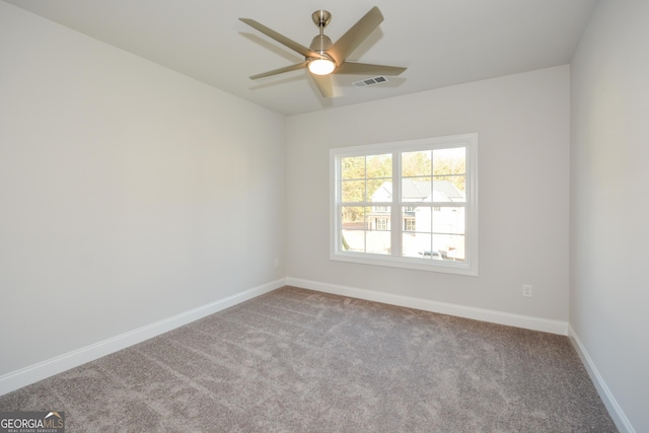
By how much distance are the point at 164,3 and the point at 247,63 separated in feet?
3.01

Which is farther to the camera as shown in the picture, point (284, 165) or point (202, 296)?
point (284, 165)

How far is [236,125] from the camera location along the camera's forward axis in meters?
3.80

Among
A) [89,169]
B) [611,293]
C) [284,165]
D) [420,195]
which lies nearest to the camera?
[611,293]

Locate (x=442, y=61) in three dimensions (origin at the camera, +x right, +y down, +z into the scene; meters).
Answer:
(1.17, -1.54, 2.82)

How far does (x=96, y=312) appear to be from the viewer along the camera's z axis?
2.50 metres

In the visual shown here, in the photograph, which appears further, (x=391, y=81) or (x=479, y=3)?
(x=391, y=81)

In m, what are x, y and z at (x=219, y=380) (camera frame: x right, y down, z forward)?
(-0.80, 1.25, 2.17)

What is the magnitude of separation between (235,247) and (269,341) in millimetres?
1466

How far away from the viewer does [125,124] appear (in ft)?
8.75

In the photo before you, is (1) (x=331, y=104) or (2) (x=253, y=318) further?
(1) (x=331, y=104)

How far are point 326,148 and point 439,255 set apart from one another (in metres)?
2.22

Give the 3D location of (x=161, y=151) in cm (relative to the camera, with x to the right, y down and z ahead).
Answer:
(-170, -68, 297)

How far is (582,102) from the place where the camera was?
245 cm

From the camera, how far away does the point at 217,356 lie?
8.24 feet

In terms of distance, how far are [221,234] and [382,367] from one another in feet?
8.01

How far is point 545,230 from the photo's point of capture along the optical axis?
2963mm

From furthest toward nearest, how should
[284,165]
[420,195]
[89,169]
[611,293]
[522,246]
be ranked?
[284,165]
[420,195]
[522,246]
[89,169]
[611,293]

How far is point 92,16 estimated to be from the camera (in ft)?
7.11

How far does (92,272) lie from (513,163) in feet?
14.0

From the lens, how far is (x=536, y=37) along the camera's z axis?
2.40 meters

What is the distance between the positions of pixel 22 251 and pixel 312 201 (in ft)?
10.4

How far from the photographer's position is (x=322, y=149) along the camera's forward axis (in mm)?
4348
